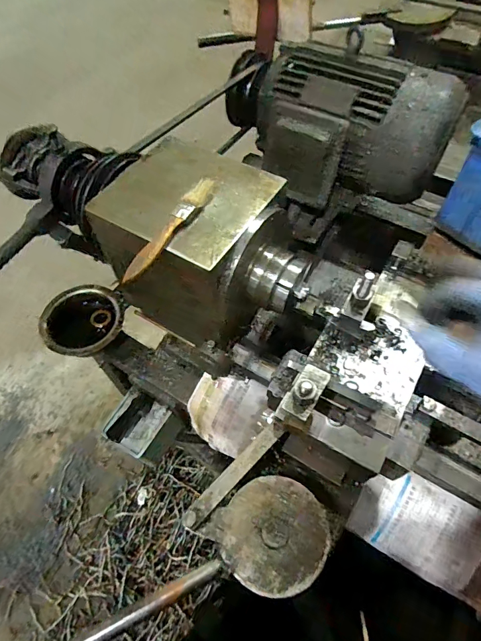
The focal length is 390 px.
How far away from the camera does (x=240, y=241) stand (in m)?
0.399

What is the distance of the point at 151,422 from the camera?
665 millimetres

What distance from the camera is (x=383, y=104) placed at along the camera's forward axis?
1.848 ft

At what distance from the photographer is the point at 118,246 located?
49.8 cm

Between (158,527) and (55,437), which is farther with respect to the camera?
(55,437)

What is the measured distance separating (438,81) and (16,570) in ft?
4.897

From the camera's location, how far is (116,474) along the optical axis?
1.244 m

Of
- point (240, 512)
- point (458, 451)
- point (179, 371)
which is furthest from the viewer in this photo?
point (179, 371)

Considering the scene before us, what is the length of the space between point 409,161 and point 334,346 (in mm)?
329

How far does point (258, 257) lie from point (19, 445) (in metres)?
1.282

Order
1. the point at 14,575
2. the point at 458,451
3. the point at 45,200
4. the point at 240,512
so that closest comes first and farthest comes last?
the point at 240,512, the point at 458,451, the point at 45,200, the point at 14,575

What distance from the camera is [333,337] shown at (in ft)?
1.435

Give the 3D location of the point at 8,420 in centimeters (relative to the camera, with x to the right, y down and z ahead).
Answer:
(-81.8, 35.5, 136.9)

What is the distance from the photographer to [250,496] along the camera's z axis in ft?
1.263

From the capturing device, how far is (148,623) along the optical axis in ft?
3.338

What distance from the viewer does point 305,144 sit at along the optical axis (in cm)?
58.4

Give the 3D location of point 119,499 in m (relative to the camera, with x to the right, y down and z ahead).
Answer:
(-0.372, 0.552, 1.193)

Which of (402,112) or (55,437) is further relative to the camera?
(55,437)

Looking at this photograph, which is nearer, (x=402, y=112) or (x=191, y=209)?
(x=191, y=209)

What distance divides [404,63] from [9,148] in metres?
0.595

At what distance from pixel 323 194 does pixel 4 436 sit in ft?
4.372

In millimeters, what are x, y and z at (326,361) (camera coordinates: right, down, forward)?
(94, 46, 426)

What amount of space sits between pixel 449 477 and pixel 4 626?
122.6cm
